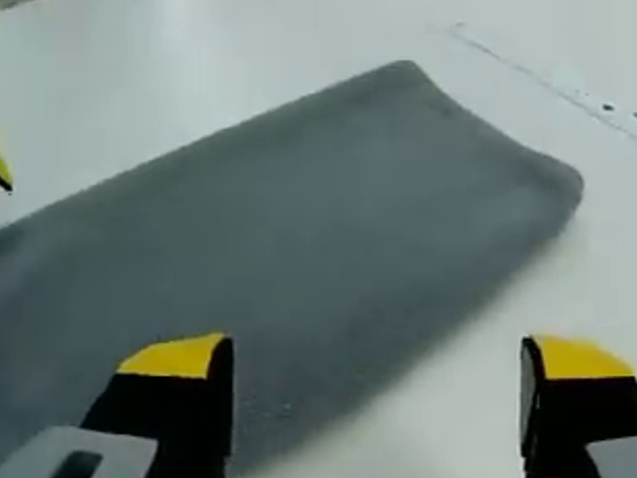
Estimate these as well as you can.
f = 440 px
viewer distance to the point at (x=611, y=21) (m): 0.491
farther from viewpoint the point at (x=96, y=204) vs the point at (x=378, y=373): point at (x=96, y=204)
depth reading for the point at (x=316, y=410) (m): 0.179
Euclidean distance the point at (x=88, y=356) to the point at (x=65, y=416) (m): 0.034
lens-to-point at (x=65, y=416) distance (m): 0.167
